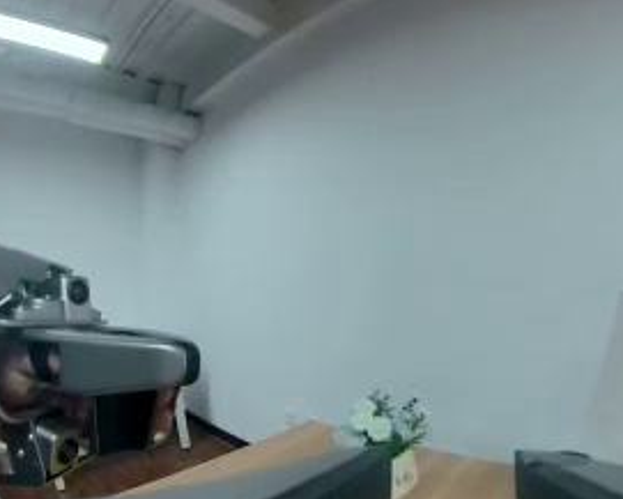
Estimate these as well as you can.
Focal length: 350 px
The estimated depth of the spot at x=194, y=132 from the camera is 8.4ft.
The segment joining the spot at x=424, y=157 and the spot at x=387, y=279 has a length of 1.5ft.
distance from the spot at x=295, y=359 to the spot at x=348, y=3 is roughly 5.3ft
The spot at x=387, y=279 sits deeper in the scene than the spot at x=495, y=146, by 1.0ft.
